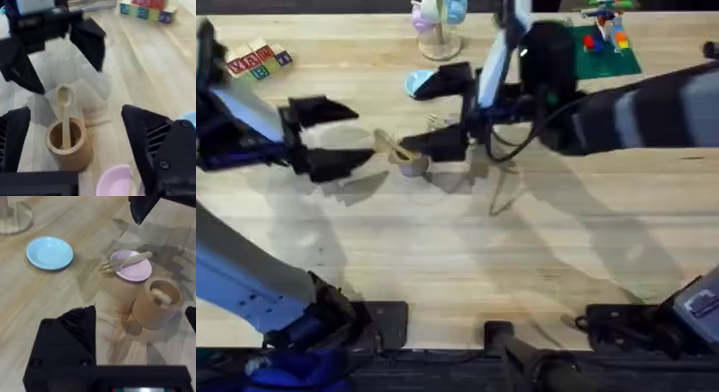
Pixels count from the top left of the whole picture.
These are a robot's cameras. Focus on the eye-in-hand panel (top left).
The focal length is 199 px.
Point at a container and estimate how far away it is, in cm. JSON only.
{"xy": [73, 157], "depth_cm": 26.1}
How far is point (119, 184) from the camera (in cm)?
26.5
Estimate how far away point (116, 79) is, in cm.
40.4
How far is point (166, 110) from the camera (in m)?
0.335
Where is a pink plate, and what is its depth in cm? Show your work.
Location: (116, 182)
Opposite edges: (99, 180), (131, 180)
Size in pixels = 131 − 99 = 32 px
Physical size ≈ 4.4 cm
Depth = focal length × physical size / size in pixels = 199 × 4.4 / 32 = 27.4 cm
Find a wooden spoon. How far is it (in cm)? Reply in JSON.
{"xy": [65, 112], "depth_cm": 28.2}
